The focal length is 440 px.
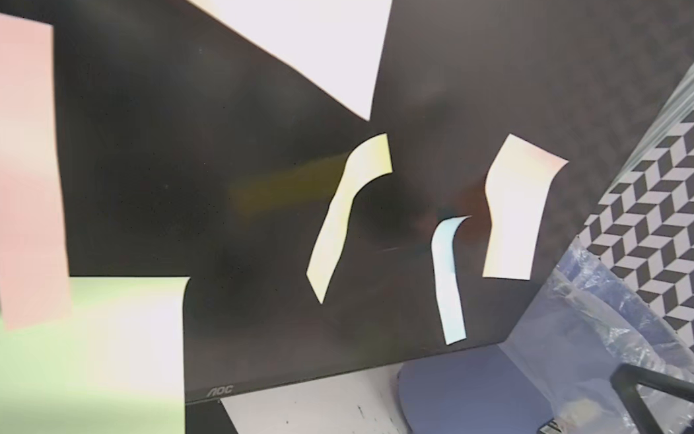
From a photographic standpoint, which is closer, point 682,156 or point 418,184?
point 418,184

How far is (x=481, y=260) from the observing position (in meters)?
0.330

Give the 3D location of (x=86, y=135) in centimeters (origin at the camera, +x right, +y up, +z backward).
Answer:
(-7.8, 2.3, -12.6)

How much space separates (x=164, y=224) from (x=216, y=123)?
39mm

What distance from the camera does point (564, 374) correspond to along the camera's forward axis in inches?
17.73

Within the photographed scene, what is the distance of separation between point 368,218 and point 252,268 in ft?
0.218

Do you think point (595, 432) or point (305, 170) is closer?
point (305, 170)

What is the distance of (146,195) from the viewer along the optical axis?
0.483 ft

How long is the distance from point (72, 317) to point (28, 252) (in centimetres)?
2.8

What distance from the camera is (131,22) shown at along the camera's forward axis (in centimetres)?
12.2

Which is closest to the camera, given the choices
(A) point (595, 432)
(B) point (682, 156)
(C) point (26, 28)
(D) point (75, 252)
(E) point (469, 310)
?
(C) point (26, 28)

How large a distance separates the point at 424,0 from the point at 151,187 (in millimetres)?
121

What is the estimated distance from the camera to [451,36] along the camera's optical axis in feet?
0.682

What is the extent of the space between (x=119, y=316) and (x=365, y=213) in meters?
0.126

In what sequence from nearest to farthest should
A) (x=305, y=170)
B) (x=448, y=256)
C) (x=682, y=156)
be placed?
(x=305, y=170) < (x=448, y=256) < (x=682, y=156)

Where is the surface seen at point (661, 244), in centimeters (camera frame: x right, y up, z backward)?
(44.4, -4.6, -74.8)

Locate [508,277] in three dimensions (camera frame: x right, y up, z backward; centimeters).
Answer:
(12.0, -4.7, -37.0)

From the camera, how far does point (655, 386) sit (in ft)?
1.015

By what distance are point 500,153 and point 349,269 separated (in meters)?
0.106

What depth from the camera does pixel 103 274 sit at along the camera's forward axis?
148 mm

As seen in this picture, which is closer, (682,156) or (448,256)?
(448,256)

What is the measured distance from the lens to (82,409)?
0.144 meters

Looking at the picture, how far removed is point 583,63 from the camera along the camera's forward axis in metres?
0.280
